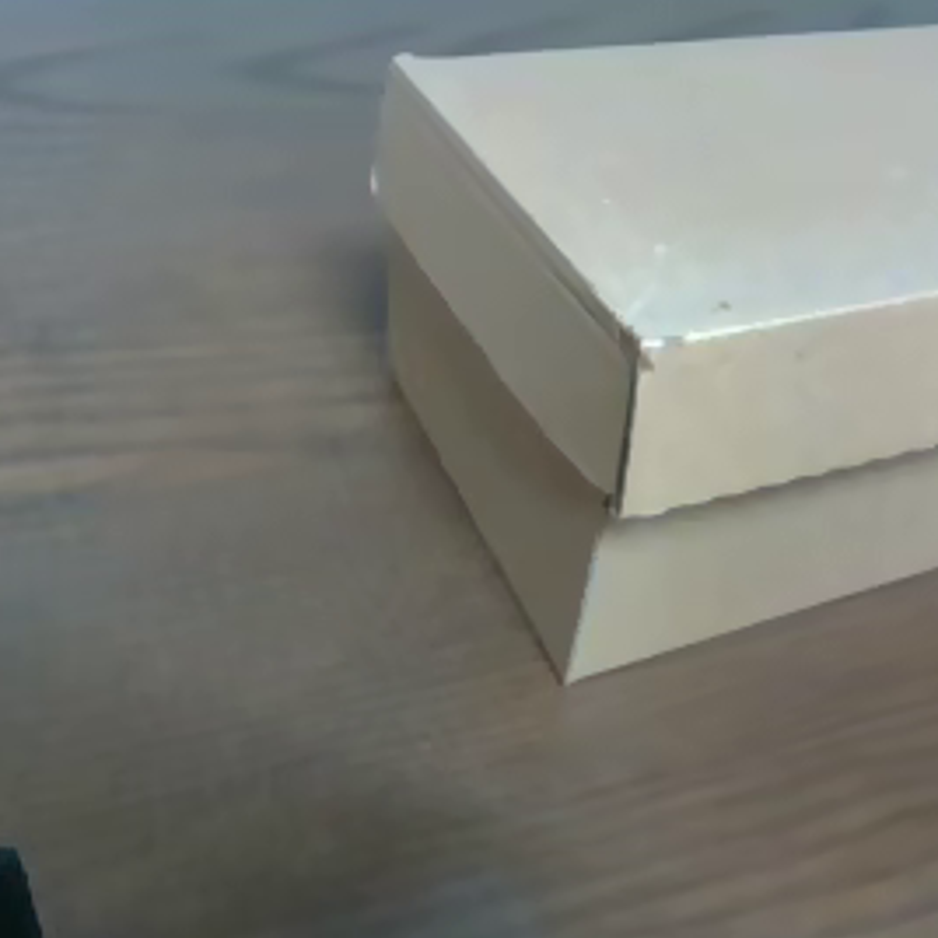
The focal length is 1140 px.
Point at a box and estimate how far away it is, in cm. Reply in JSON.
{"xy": [827, 292], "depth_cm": 22.5}
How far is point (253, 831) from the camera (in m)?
0.242
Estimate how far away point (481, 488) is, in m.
0.308
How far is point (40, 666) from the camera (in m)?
0.265
